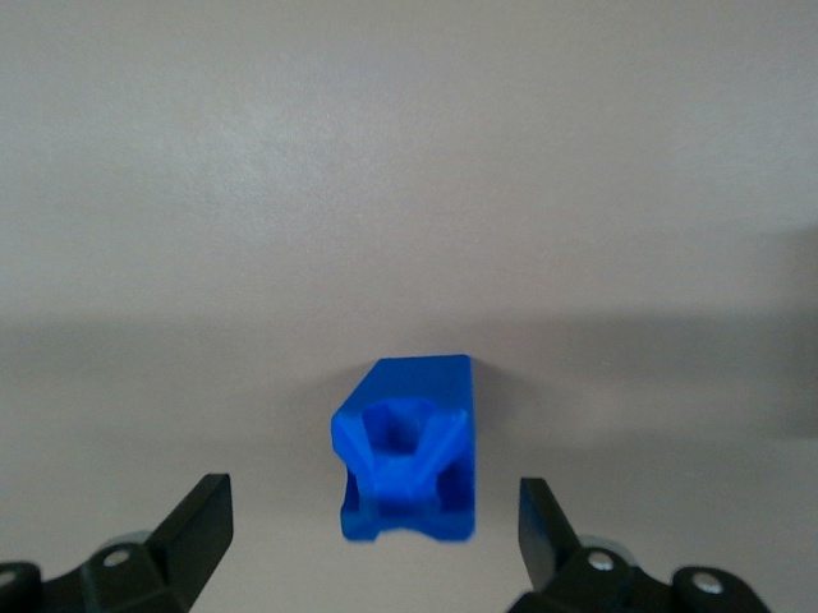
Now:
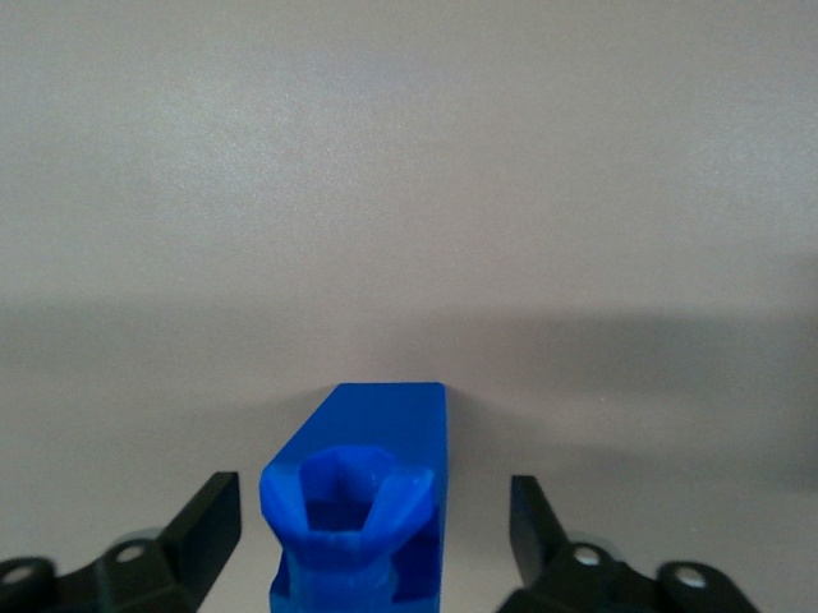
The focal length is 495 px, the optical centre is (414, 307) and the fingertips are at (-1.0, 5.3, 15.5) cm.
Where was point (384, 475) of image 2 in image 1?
[428, 416]
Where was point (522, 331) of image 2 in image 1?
[535, 309]
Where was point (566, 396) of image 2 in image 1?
[576, 365]
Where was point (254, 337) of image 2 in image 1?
[306, 322]
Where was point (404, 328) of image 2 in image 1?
[433, 310]
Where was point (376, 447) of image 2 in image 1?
[420, 398]
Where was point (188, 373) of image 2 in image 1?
[249, 356]
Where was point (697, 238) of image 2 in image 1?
[681, 222]
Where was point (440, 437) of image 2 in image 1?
[469, 393]
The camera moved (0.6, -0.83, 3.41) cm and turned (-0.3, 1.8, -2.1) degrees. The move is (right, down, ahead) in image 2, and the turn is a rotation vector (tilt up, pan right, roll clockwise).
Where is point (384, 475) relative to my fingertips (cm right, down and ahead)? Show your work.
Same point in image 1: (428, 416)
Lens distortion: small
Without the rotation = (428, 416) rotated by (0.3, -1.8, 2.1) degrees = (408, 413)
Disparity in y = 413 - 475 = -62 px
Pixels from centre = 413 - 307 = 106 px
Depth = (focal length * move down - pixels from centre * move ahead) / disparity = (495 * (-0.83) - 106 * 3.41) / (-62) = (-410.85 - 361.46) / (-62) = -772.31 / (-62) = 12.5 cm
Right of the camera = (x - centre x) * depth / focal length = (384 - 414) * 12.5 / 495 = -0.8 cm
Down from the camera = (y - centre y) * depth / focal length = (475 - 307) * 12.5 / 495 = 4.2 cm
From the fingertips = (right, down, depth) - fingertips = (-0.8, 4.2, 12.5) - (-1.0, 5.3, 15.5) = (0.2, -1.1, -3.0) cm
If I closed now, would that point be between the fingertips? maybe
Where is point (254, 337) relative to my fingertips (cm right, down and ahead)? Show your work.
Same point in image 1: (306, 322)
Lens distortion: small
Without the rotation = (306, 322) rotated by (0.3, -1.8, 2.1) degrees = (289, 315)
Disparity in x = 289 - 254 = 35 px
Pixels from centre = 289 - 414 = -125 px
Depth = (focal length * move right - pixels from centre * move ahead) / disparity = (495 * 0.6 - (-125) * 3.41) / 35 = (297 - (-426.25)) / 35 = 723.25 / 35 = 20.7 cm
Right of the camera = (x - centre x) * depth / focal length = (254 - 414) * 20.7 / 495 = -6.7 cm
Down from the camera = (y - centre y) * depth / focal length = (337 - 307) * 20.7 / 495 = 1.3 cm
From the fingertips = (right, down, depth) - fingertips = (-6.7, 1.3, 20.7) - (-1.0, 5.3, 15.5) = (-5.7, -4.0, 5.2) cm
If I closed now, would that point be between the fingertips? no
